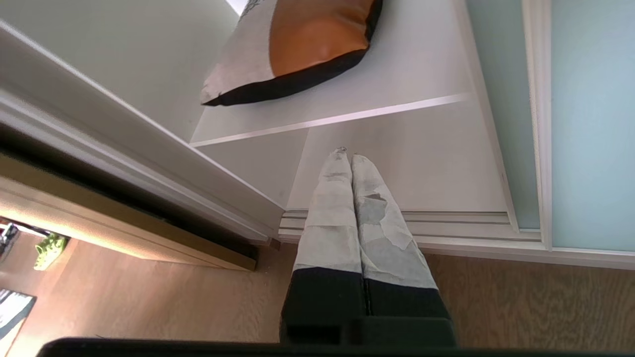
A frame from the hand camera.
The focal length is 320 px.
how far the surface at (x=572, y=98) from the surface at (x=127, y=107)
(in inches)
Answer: Best guess: 32.2in.
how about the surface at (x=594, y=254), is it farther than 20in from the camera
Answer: yes
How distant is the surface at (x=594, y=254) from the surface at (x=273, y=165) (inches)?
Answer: 35.9in or so.
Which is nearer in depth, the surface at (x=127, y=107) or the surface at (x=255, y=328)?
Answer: Pretty sure it's the surface at (x=127, y=107).
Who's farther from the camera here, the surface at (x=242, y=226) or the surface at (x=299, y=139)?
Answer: The surface at (x=299, y=139) is the farther one.
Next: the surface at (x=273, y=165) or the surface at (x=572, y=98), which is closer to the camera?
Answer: The surface at (x=572, y=98) is nearer the lens.
